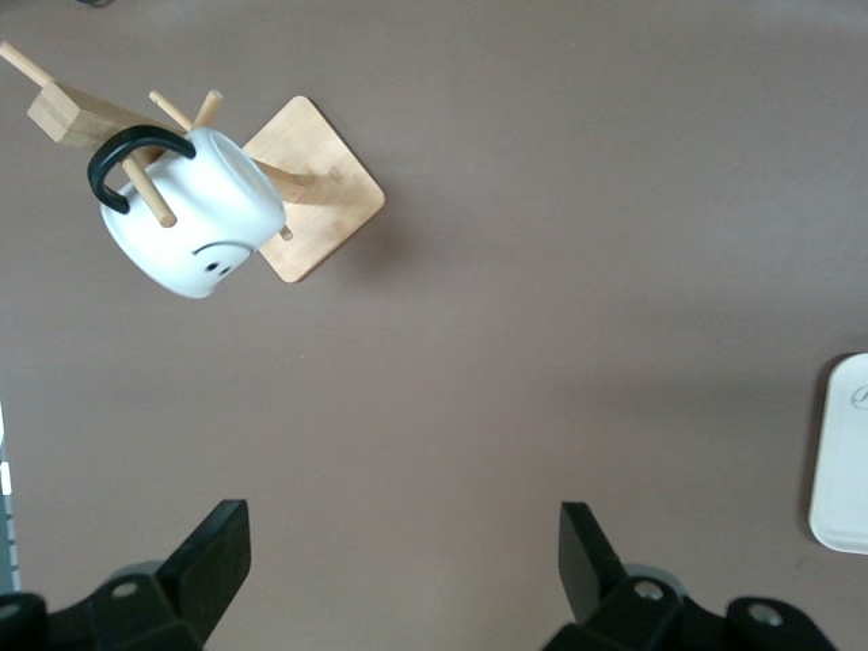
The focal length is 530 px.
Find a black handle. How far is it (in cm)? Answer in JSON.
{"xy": [130, 139], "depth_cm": 30.5}
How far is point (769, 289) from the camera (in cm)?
55.8
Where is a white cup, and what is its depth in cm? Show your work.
Location: (227, 206)
Edges: (123, 249), (236, 146)
Size in pixels = √((236 − 123)² + (249 − 146)²) = 153 px
Real size ≈ 9.9 cm
Distance from the camera = focal length × real size ÷ size in pixels = 530 × 9.9 ÷ 153 = 34.3 cm
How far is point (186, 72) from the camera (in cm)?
63.0
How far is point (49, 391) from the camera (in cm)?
71.2
